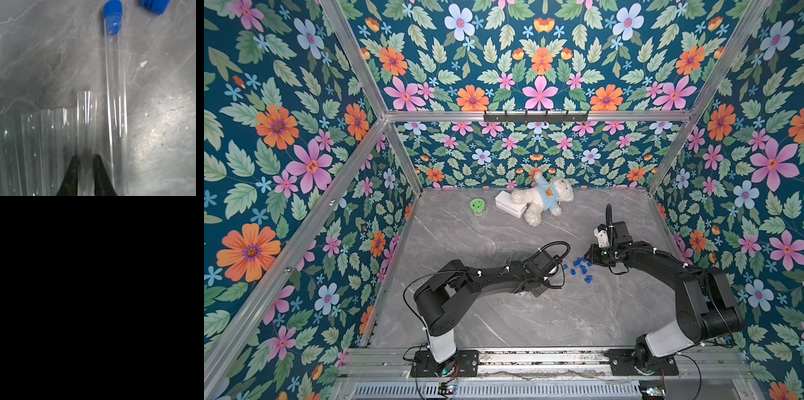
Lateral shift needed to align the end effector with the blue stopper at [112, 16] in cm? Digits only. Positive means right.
1.9
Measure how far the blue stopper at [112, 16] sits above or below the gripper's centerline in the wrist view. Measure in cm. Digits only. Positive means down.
-10.4
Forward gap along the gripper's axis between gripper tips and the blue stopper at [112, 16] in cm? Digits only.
5.0
